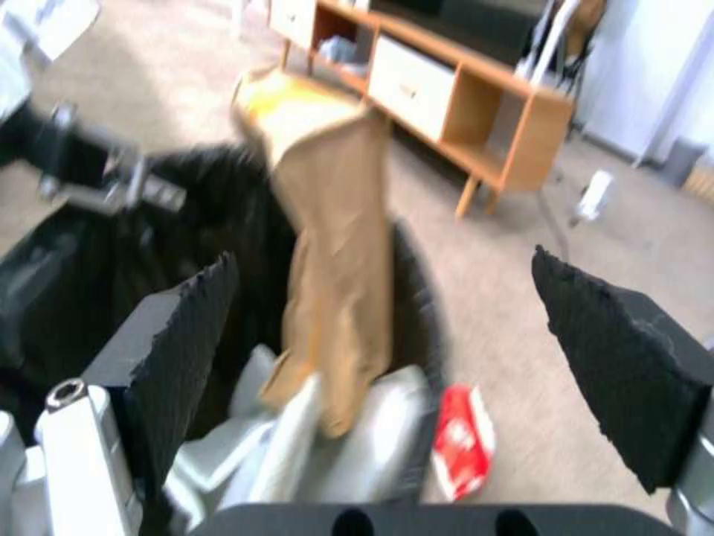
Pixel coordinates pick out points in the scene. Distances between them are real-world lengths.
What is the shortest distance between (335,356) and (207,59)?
2108mm

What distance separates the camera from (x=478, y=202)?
4.960 ft

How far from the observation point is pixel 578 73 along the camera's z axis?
3.004 metres

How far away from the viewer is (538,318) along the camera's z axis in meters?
1.009

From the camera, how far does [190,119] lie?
4.396ft

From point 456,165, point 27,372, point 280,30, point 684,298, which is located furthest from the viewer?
point 280,30

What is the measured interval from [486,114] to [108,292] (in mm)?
1454

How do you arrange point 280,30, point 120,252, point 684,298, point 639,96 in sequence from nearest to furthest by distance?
point 120,252, point 684,298, point 280,30, point 639,96

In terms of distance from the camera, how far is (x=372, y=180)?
8.86 inches

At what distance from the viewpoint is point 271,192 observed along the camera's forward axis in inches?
12.05

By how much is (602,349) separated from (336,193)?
0.478 feet

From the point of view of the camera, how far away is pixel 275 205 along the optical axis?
0.308 meters

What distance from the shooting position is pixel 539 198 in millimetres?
1773

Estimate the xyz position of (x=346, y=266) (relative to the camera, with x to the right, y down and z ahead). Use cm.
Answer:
(-0.7, -0.1, 22.2)

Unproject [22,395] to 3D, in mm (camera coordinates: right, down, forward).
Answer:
(-197, 56, 212)

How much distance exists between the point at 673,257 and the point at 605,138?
6.761 ft

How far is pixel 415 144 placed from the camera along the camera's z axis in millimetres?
1844

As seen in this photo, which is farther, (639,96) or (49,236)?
(639,96)

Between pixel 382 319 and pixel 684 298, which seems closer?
pixel 382 319

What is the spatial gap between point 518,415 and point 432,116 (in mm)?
931

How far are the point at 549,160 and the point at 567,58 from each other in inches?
83.75

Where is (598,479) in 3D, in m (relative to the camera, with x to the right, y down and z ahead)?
(0.446, 0.293, 0.670)

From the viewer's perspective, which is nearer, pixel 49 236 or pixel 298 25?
pixel 49 236
